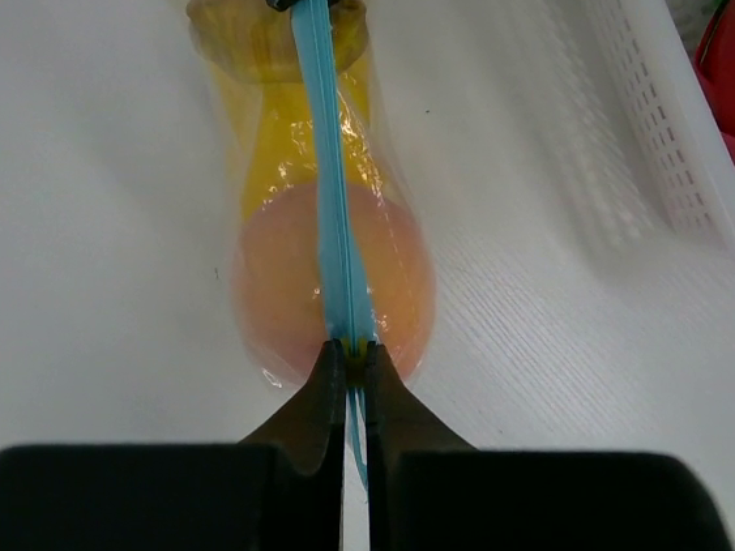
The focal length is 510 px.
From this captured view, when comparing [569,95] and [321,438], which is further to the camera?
[569,95]

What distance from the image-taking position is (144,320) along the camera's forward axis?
0.976 feet

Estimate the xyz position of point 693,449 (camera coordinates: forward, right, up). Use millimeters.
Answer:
(285, 187, -100)

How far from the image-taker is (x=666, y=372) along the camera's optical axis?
0.29m

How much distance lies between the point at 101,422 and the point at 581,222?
304 mm

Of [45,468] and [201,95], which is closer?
[45,468]

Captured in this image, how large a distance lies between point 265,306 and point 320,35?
78 mm

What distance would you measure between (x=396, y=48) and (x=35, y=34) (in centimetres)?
21.2

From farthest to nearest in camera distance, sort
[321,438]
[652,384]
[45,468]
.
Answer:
[652,384] → [321,438] → [45,468]

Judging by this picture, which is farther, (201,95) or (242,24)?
(201,95)

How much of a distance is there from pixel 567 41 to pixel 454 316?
0.554 ft

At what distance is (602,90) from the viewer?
0.950 feet

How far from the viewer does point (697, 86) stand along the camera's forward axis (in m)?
0.19

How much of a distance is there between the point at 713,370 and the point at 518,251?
0.13m

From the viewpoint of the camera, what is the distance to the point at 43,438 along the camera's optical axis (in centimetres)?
29.9

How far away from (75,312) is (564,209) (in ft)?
0.96

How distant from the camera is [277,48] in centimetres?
15.2

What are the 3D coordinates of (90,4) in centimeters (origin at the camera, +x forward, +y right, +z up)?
(30.1, -16.2, 15.9)

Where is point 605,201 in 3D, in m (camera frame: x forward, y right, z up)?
(0.289, 0.135, 0.042)

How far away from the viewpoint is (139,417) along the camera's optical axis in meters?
0.30

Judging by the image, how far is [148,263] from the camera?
29.8 cm

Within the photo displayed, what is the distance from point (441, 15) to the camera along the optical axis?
0.29 meters

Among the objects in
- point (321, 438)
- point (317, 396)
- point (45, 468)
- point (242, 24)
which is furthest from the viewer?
point (242, 24)
